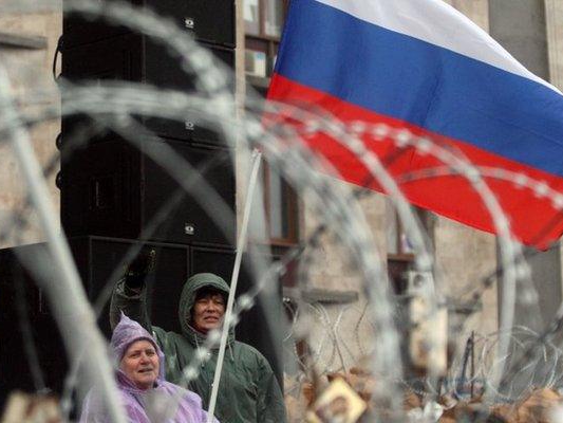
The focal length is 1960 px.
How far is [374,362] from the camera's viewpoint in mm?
17570

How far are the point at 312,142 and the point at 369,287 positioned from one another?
126 inches

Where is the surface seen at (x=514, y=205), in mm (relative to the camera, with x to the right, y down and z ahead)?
(1437, -36, 12066)

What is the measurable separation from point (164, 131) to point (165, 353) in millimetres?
1311

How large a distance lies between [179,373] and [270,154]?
138 centimetres

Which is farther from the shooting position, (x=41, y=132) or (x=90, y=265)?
(x=41, y=132)

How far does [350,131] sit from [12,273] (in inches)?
100

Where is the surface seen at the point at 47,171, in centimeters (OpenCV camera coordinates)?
(-127, -21, 1056)

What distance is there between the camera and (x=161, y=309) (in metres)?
10.1

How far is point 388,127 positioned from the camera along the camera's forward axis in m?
11.7

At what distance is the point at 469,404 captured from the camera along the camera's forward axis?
49.1 ft

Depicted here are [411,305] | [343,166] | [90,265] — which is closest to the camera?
[90,265]

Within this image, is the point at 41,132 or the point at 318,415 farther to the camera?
the point at 41,132

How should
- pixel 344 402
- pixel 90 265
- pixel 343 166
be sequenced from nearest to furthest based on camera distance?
1. pixel 90 265
2. pixel 343 166
3. pixel 344 402

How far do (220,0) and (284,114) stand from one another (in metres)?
0.88

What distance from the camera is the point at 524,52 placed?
3117 cm

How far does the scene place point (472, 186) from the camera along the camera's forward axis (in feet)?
39.6

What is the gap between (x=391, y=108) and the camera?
11888 mm

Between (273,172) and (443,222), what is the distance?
3893mm

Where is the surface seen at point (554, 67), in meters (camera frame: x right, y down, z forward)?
(4.35, -2.30, 31.27)

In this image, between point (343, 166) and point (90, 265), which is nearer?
point (90, 265)

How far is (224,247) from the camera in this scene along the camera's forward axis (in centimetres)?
1059

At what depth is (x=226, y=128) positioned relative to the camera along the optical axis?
34.1ft
